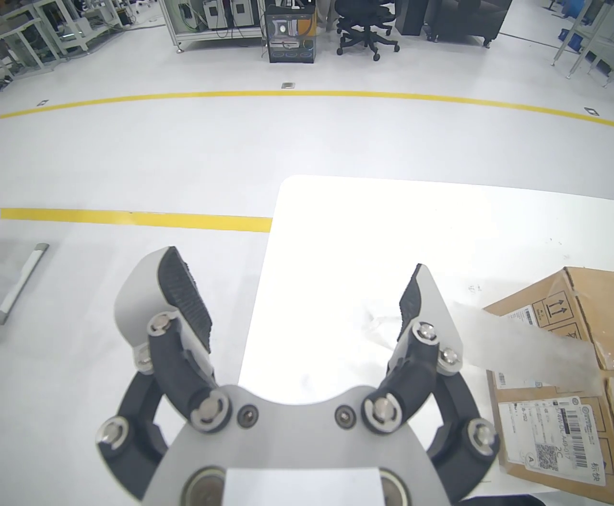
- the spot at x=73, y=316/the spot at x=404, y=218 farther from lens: the spot at x=73, y=316
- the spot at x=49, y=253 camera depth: 1226 mm
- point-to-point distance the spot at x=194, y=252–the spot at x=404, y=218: 1042 mm
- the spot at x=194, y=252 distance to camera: 1195 mm
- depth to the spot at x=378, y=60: 2228 mm
